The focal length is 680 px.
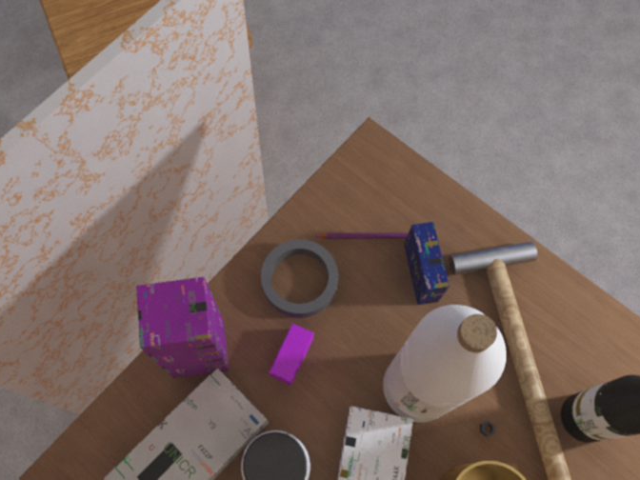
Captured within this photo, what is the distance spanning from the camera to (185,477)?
77.9 centimetres

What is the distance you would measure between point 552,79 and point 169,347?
5.810 ft

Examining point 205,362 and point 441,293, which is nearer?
point 205,362

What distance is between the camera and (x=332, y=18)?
217.6 cm

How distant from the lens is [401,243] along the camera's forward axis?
931mm

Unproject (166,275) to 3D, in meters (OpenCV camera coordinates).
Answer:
(-0.346, 0.080, 1.503)

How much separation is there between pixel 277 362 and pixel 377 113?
134.9cm

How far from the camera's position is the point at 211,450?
0.791 metres

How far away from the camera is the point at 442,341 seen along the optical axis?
0.608m

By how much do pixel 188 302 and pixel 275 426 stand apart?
0.238 metres

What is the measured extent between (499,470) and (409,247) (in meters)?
0.293

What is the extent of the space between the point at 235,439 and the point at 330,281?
232 millimetres

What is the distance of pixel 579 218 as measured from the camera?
1.952 m

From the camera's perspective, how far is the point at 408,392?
0.723 metres

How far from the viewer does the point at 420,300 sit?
2.882 ft

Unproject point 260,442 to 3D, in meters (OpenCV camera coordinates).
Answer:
(-0.064, 0.216, 0.720)

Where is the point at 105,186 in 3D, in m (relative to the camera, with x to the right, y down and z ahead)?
(-0.338, -0.085, 1.045)

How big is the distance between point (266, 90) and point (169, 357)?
146.3cm

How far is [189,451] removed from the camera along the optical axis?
0.789 meters
